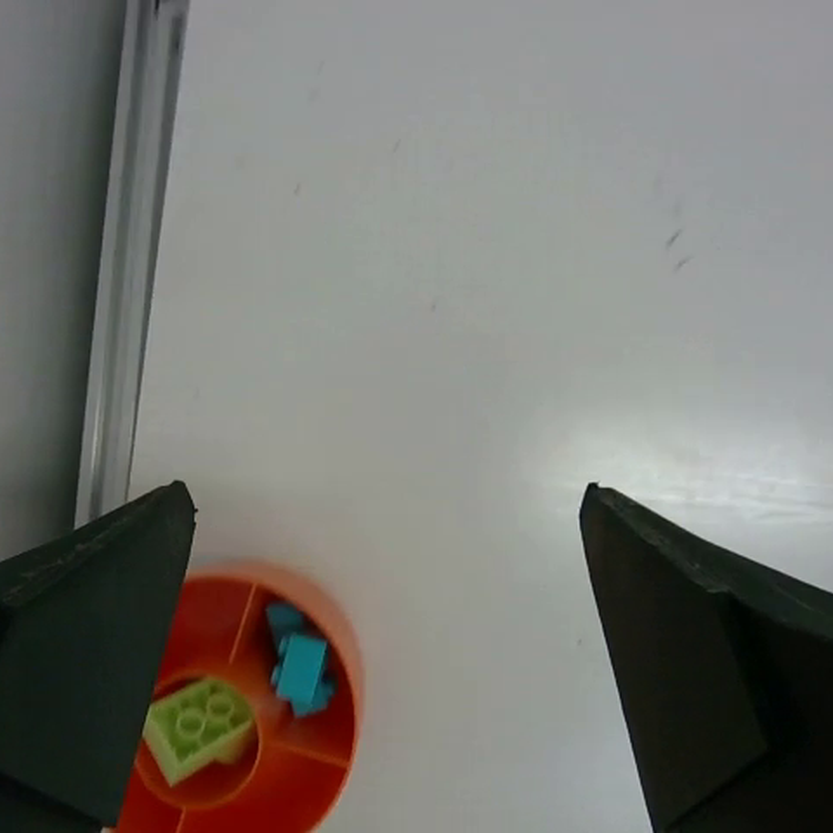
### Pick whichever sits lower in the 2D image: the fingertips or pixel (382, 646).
pixel (382, 646)

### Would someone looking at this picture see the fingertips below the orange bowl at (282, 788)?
no

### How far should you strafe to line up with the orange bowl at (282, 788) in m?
left: 0.062

